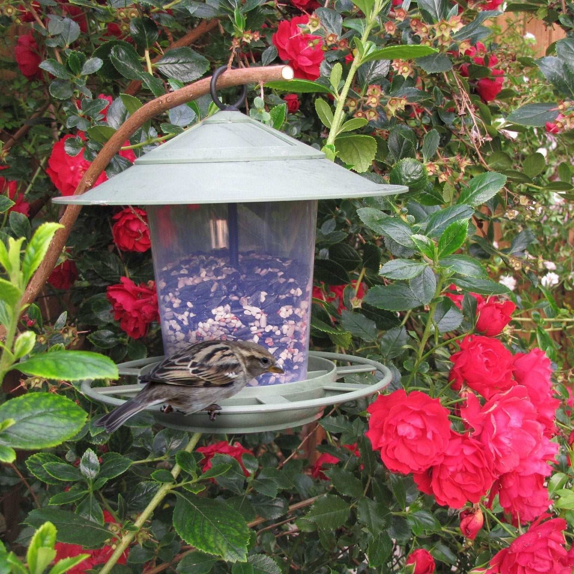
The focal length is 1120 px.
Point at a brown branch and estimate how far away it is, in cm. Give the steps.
Location: (126, 134)
Edge pixels: (0, 332), (282, 65)
Apparent size = sqrt((282 - 0)^2 + (332 - 65)^2) = 388 px
Real size: about 28.9 cm
Distance from the camera = focal length * real size / apparent size = 1120 * 28.9 / 388 = 83.4 cm
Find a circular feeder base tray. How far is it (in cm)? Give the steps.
Location: (263, 397)
Edge pixels: (84, 392), (389, 381)
Apparent size = sqrt((389 - 84)^2 + (392 - 381)^2) = 305 px
Real size: about 22.3 cm
Distance from the camera = focal length * real size / apparent size = 1120 * 22.3 / 305 = 81.9 cm
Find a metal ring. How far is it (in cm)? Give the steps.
Location: (215, 93)
Edge pixels: (213, 71), (236, 111)
Apparent size = sqrt((236 - 213)^2 + (111 - 71)^2) = 46 px
Real size: about 3.1 cm
Distance from the camera = focal length * real size / apparent size = 1120 * 3.1 / 46 = 75.5 cm
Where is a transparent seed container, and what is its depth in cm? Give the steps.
Location: (237, 276)
Edge pixels: (147, 207), (308, 331)
Apparent size = sqrt((308 - 147)^2 + (331 - 207)^2) = 203 px
Real size: about 15.5 cm
Distance from the camera = focal length * real size / apparent size = 1120 * 15.5 / 203 = 85.5 cm
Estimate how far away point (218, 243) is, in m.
0.846
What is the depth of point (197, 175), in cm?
73.5
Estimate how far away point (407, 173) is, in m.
0.894
